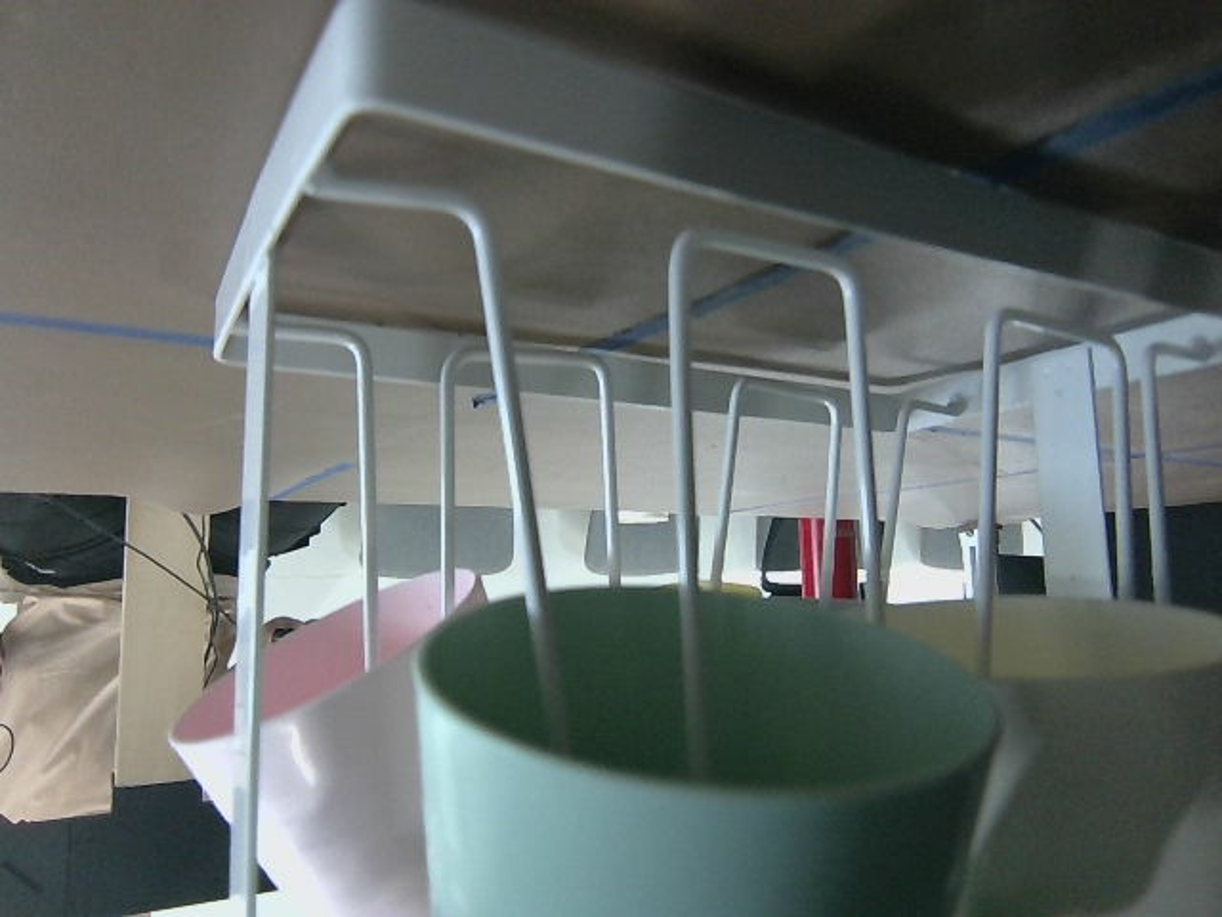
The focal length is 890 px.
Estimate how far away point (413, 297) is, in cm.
21.1
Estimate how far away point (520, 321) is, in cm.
23.3
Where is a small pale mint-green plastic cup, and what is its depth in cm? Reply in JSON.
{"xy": [850, 736], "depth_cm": 13.8}
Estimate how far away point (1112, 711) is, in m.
0.13
